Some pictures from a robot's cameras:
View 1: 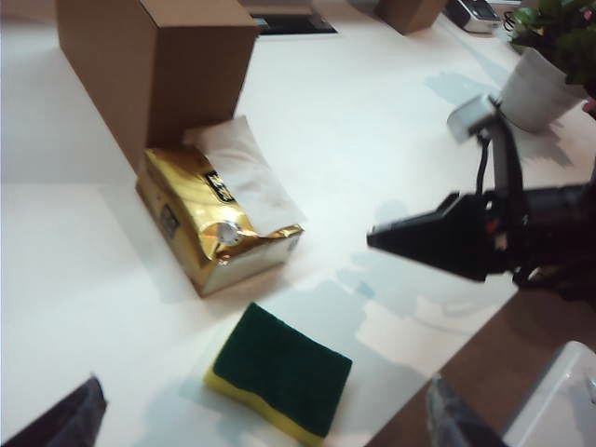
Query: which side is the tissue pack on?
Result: Left
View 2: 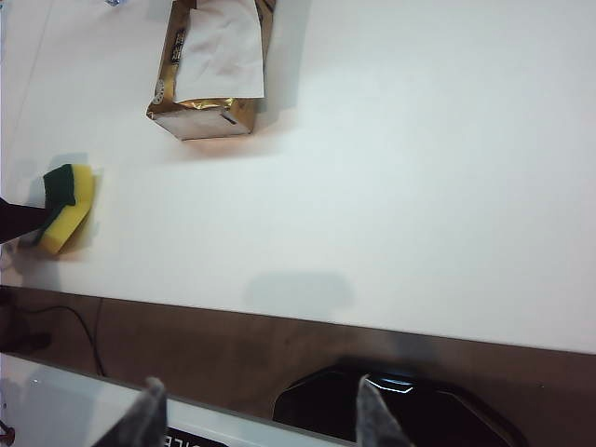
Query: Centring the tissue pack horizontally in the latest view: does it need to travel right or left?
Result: Right
